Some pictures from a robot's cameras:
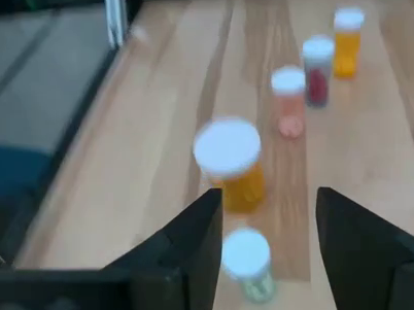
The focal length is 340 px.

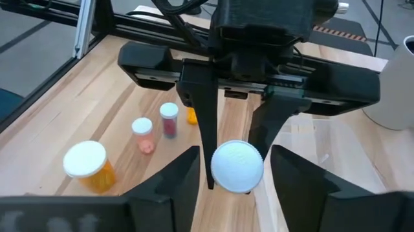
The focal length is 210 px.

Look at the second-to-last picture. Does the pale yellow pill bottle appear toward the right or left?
right
